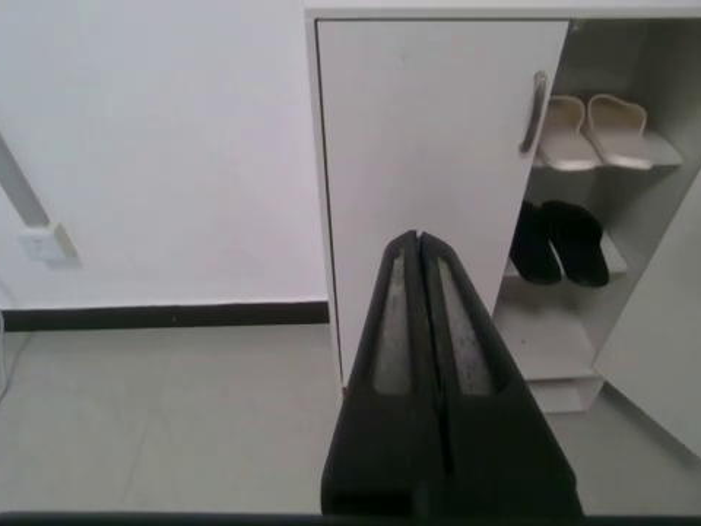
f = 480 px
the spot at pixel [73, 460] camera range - 0.867 metres
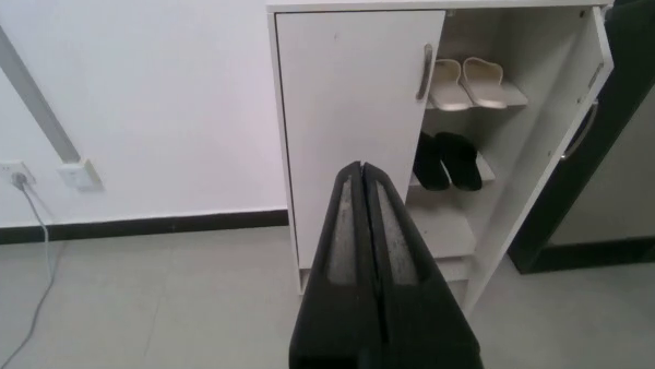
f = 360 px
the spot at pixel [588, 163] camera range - 0.716 metres
